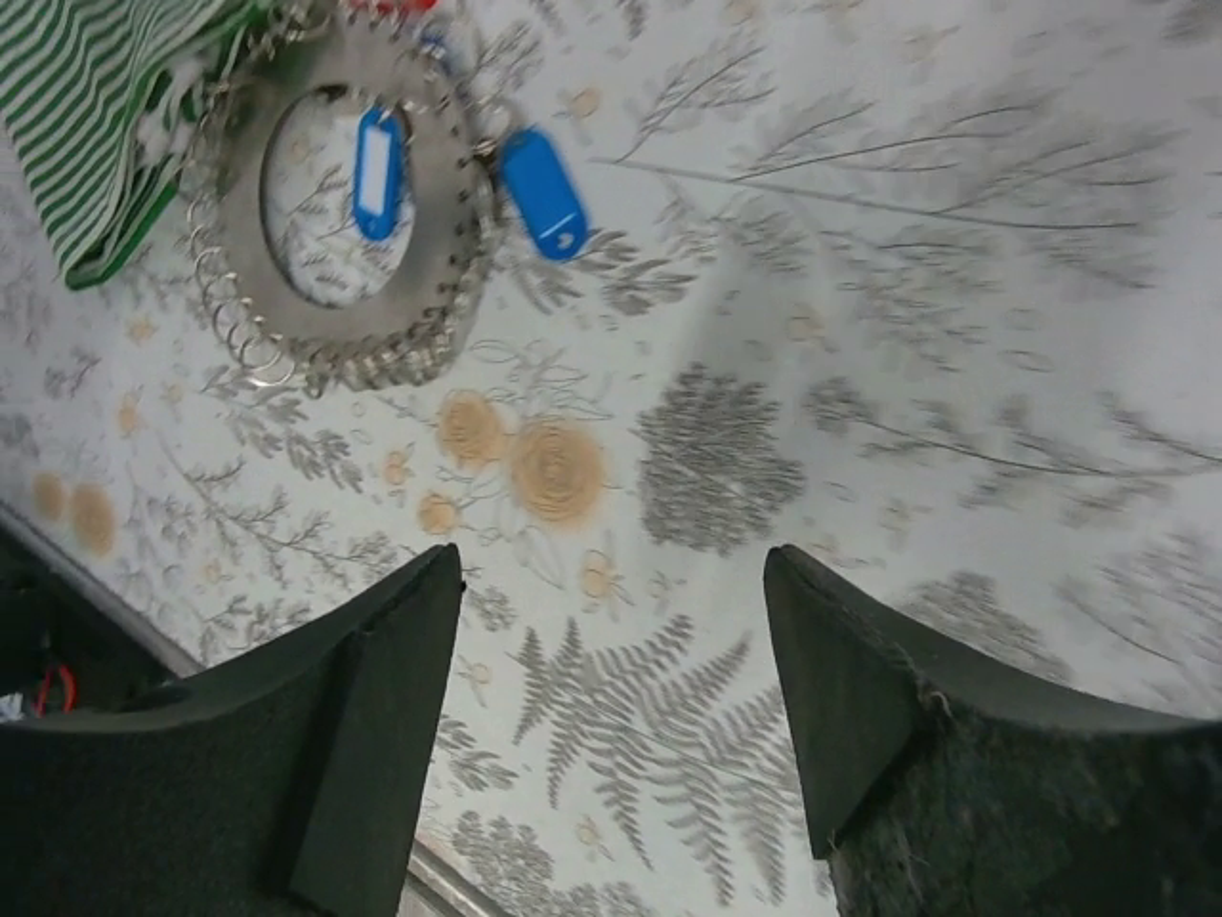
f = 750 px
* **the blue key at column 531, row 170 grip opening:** 21 mm
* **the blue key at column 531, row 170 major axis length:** 48 mm
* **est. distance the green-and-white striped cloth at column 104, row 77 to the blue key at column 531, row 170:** 228 mm
